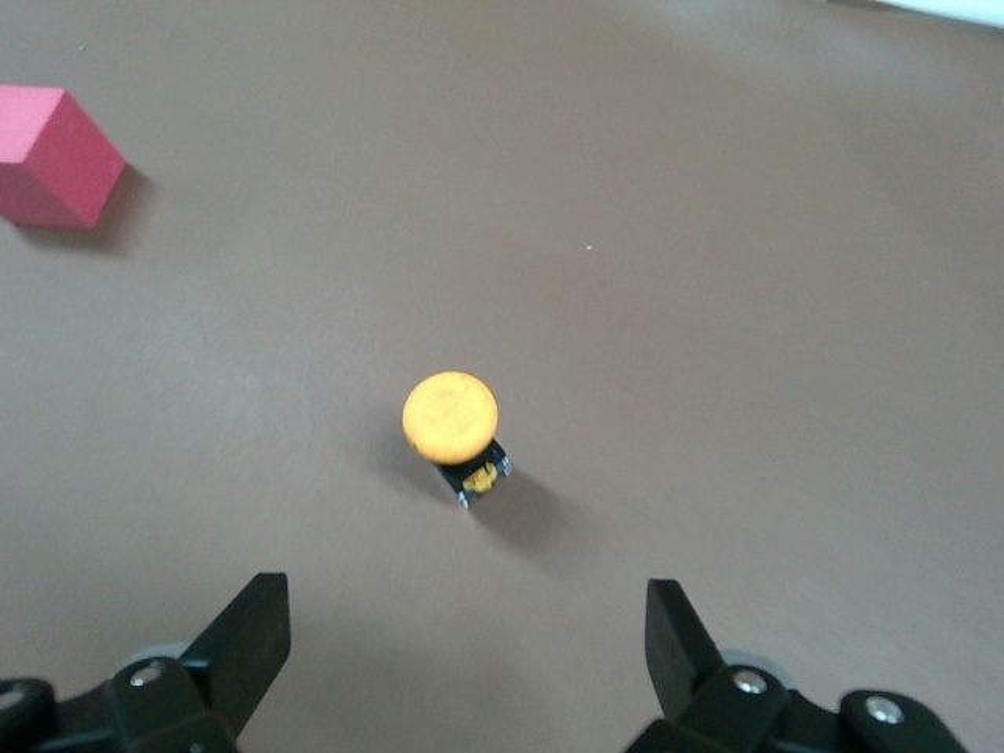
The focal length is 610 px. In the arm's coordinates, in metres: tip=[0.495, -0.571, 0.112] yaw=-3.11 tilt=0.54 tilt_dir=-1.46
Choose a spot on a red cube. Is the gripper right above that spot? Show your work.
Red cube: pixel (55, 157)
Where the gripper would land: (499, 637)
Offset right in the picture ≈ -0.253 m
Offset up in the picture ≈ 0.259 m
Picture right, in the arm's axes = (cos(yaw), sin(yaw)) = (cos(-3.11), sin(-3.11)) = (-1.000, -0.032)
Picture up, in the arm's axes = (-sin(yaw), cos(yaw)) = (0.032, -1.000)
Move = offset right × picture right + offset up × picture up = -0.253 × (-1.000, -0.032) + 0.259 × (0.032, -1.000) = (0.261, -0.251) m
Goal = tip + move = (0.495, -0.571) + (0.261, -0.251) = (0.756, -0.822) m
Distance to move = √(0.261² + (-0.251)²) = 0.362 m
Lined up (within 0.02 m)? 0.362 ≥ 0.02, so no
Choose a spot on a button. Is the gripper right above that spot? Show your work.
Button: pixel (452, 418)
Where the gripper would land: (499, 637)
Offset right in the picture ≈ -0.013 m
Offset up in the picture ≈ 0.076 m
Picture right, in the arm's axes = (cos(yaw), sin(yaw)) = (cos(-3.11), sin(-3.11)) = (-1.000, -0.032)
Picture up, in the arm's axes = (-sin(yaw), cos(yaw)) = (0.032, -1.000)
Move = offset right × picture right + offset up × picture up = -0.013 × (-1.000, -0.032) + 0.076 × (0.032, -1.000) = (0.015, -0.076) m
Goal = tip + move = (0.495, -0.571) + (0.015, -0.076) = (0.510, -0.647) m
Distance to move = √(0.015² + (-0.076)²) = 0.077 m
Lined up (within 0.02 m)? 0.077 ≥ 0.02, so no
